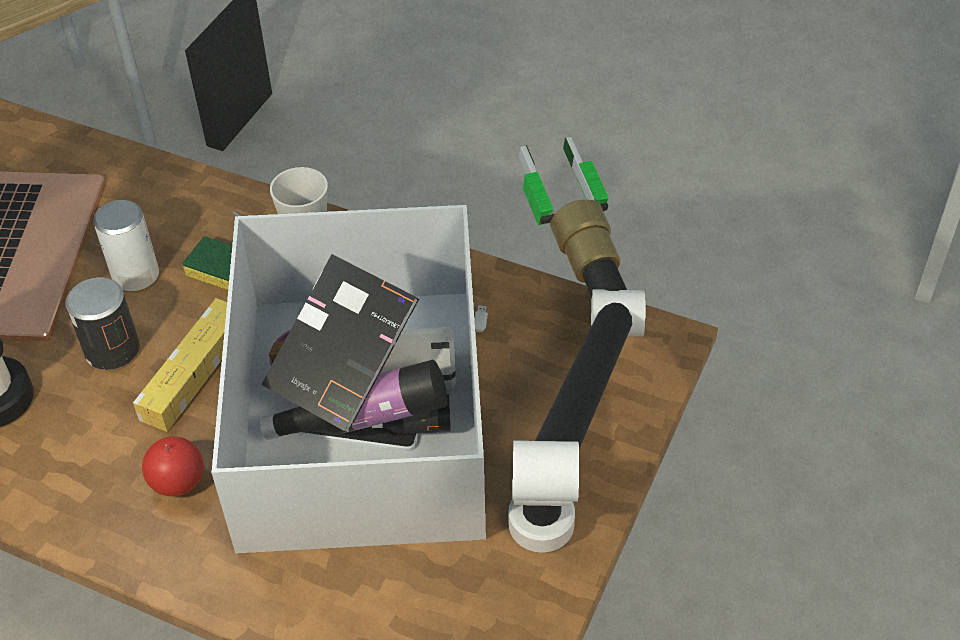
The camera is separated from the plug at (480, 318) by 1.83 m.
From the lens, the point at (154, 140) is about 3.17 m away.
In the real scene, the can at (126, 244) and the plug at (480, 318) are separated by 0.49 m, point to point.
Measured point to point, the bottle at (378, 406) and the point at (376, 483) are 0.13 m apart.
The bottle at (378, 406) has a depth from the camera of 1.62 m.
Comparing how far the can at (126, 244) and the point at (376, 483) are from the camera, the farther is the can at (126, 244).
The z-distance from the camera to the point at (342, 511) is 1.55 m.
